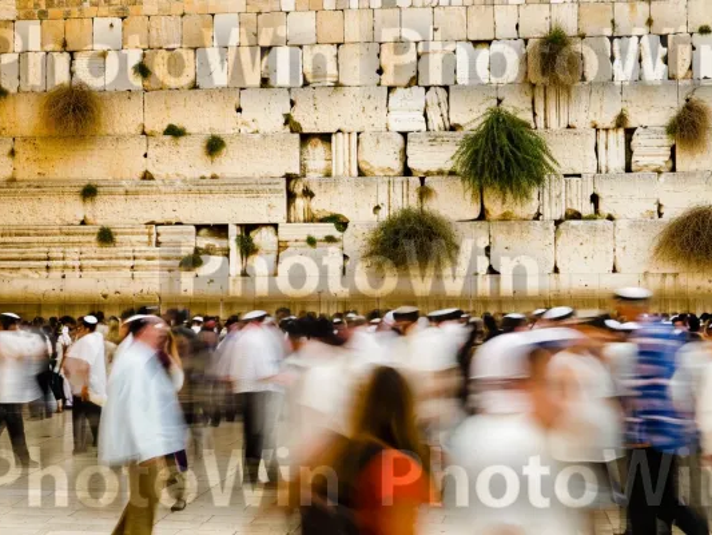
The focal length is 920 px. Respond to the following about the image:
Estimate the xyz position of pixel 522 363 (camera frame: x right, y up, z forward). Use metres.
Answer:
(0.64, -0.37, 3.52)

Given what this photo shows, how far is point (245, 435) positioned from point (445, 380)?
5.60ft

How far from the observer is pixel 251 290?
13045mm

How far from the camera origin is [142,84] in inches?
533

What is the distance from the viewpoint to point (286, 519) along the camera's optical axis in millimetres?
3394

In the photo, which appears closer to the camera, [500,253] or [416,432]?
[416,432]

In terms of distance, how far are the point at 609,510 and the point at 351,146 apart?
8124mm

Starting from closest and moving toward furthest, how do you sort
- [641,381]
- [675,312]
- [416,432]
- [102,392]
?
[416,432] < [641,381] < [102,392] < [675,312]

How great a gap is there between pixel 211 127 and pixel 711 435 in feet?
33.9

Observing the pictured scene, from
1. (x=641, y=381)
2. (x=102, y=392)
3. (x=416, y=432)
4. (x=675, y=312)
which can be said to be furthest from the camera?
(x=675, y=312)

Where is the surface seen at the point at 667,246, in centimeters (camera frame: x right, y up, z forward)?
(430, 29, 1266)

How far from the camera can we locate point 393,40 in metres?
13.3

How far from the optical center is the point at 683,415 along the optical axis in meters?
4.77

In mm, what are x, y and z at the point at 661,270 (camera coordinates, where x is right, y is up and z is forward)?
(4215, -46, 12625)

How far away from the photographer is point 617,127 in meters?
13.0

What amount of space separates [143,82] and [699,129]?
26.2 ft

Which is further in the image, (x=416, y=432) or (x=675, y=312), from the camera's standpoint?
(x=675, y=312)

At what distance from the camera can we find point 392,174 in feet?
43.1

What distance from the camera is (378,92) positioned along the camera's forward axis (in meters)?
13.2

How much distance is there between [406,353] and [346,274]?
254 inches

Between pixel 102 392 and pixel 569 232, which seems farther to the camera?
pixel 569 232

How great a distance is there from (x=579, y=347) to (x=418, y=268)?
854cm

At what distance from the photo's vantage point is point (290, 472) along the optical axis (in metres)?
3.15
